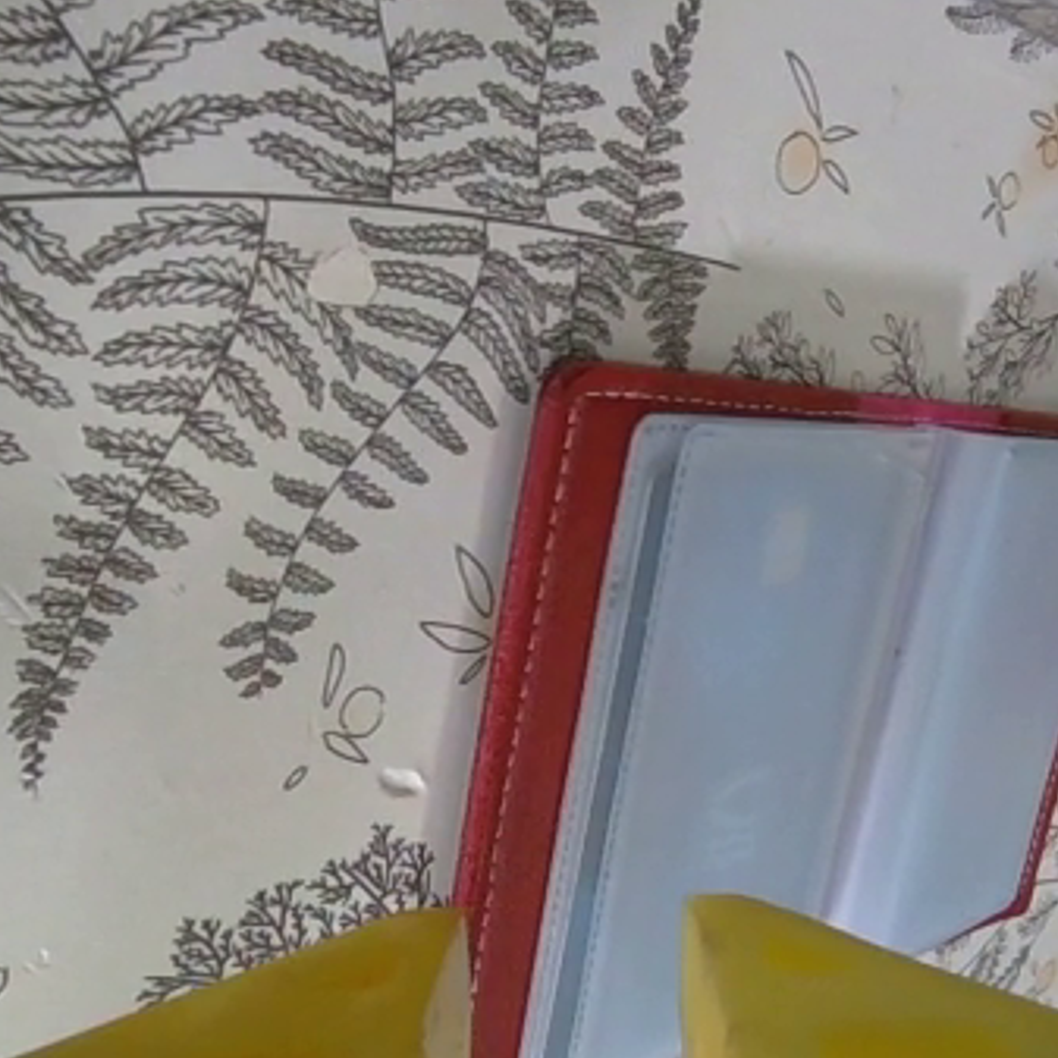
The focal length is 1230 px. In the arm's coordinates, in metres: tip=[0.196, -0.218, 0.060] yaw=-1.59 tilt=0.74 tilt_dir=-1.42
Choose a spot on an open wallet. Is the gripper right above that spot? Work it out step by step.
Open wallet: at (795, 704)
Going straight down, the gripper lands at: (268, 737)
Gap right in the image ~ 0.076 m
Gap up in the image ~ -0.021 m (as if seen from straight overhead; perspective puts the point's pixel above the landing spot)
Image right, in the arm's axes = (cos(yaw), sin(yaw)) = (cos(-1.59), sin(-1.59)) = (-0.019, -1.000)
Image up, in the arm's axes = (-sin(yaw), cos(yaw)) = (1.000, -0.019)
Move = gap right * image right + gap up * image up = 0.076 * (-0.019, -1.000) + (-0.021) * (1.000, -0.019) = (-0.022, -0.076) m
Target = tip + move = (0.196, -0.218) + (-0.022, -0.076) = (0.174, -0.294) m
Length of the move = sqrt((-0.022)**2 + (-0.076)**2) = 0.079 m
Lined up (within 0.02 m)? 0.079 >= 0.02, so no
